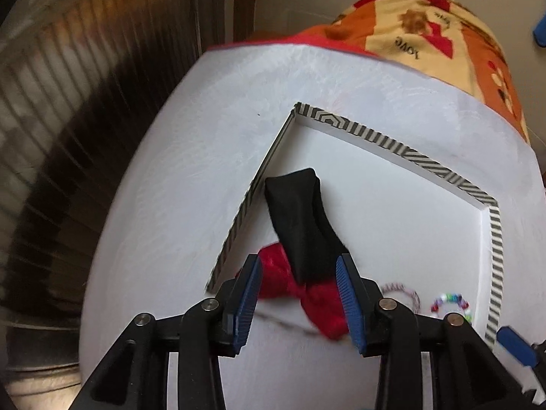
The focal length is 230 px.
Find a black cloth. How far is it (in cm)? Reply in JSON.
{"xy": [311, 244], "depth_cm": 18.6}
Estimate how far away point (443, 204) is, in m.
0.28
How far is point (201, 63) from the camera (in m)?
0.30
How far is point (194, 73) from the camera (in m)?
0.29
